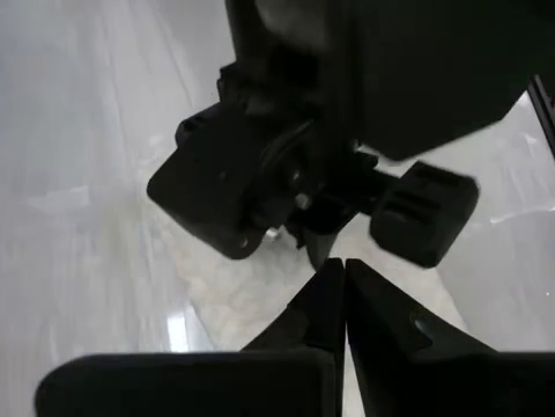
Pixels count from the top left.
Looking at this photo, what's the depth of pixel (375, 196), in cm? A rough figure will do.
19 centimetres

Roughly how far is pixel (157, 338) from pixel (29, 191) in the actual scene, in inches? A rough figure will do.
7 inches

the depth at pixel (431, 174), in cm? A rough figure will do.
18 centimetres

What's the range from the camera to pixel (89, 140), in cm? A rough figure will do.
37 centimetres

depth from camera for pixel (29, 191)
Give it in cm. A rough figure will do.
35 centimetres

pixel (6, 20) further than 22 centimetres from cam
yes

